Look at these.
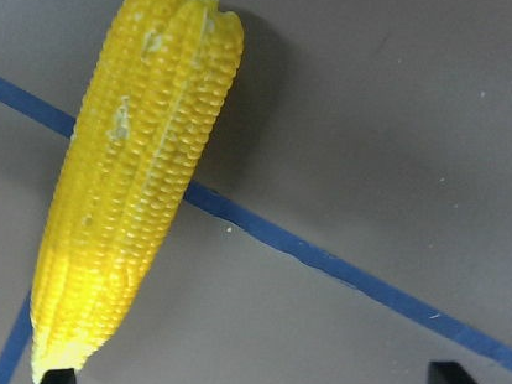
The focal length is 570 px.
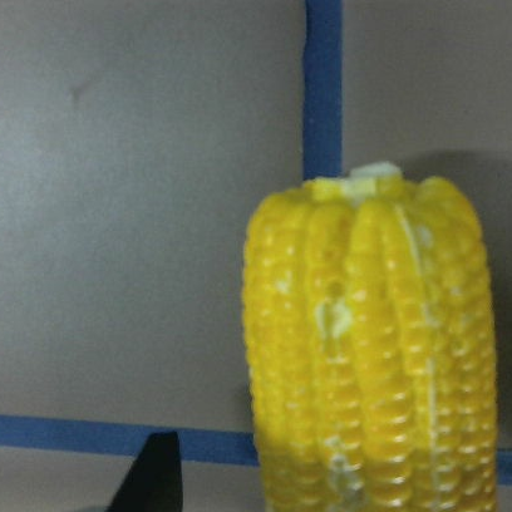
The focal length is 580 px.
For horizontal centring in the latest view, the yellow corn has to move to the left.
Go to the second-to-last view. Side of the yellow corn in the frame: left.
